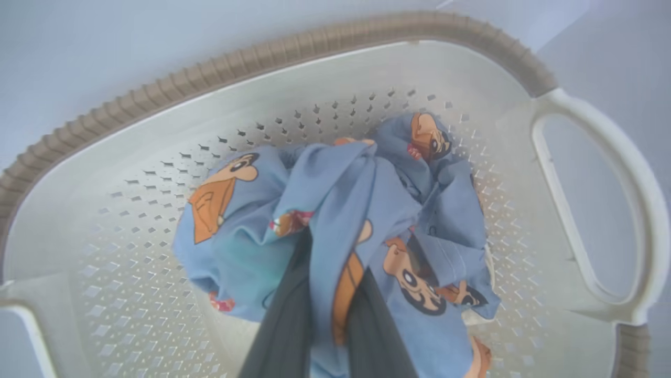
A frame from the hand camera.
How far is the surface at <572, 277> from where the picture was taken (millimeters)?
Depth: 127 mm.
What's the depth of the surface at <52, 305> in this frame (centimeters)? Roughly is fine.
It's about 14 cm away.
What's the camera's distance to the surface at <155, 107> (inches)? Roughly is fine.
5 in.
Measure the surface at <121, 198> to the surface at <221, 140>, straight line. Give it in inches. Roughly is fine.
I'd say 3 in.
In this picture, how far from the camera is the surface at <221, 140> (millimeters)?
165 mm from the camera.
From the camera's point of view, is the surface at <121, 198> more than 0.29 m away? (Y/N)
N
